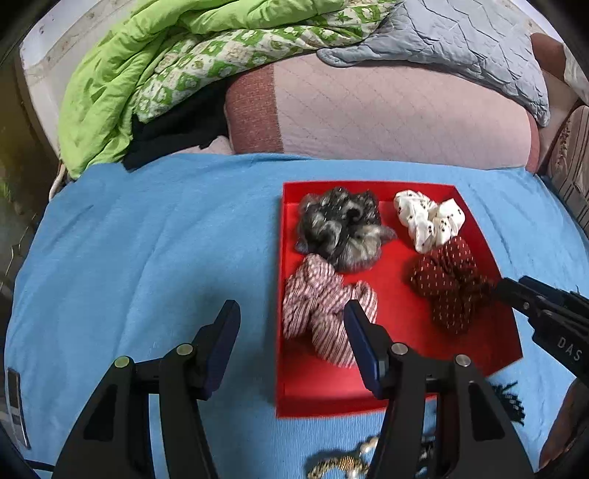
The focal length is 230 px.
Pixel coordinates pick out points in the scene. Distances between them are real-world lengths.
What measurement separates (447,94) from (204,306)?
0.509 m

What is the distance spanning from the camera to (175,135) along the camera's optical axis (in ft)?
1.233

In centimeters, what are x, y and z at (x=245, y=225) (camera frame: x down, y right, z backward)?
(-2.5, -5.7, -26.8)

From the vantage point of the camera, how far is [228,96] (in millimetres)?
331

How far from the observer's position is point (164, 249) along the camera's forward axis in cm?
24.8

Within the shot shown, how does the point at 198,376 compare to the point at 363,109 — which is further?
the point at 363,109

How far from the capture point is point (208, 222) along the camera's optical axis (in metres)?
0.273

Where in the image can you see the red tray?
[489,254]

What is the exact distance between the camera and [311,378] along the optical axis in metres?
0.163

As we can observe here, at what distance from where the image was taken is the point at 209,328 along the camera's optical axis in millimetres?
87

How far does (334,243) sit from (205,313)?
13.9 cm

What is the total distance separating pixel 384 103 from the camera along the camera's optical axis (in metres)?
0.299

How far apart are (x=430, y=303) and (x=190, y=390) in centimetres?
21.8

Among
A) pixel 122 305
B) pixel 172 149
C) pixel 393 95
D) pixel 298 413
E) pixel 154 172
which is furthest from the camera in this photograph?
pixel 172 149

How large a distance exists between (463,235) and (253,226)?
26.7 cm

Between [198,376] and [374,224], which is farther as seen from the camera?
[374,224]

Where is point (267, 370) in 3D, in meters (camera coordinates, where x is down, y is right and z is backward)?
(0.104, -0.022, -0.170)

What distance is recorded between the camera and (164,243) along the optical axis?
25.3 cm
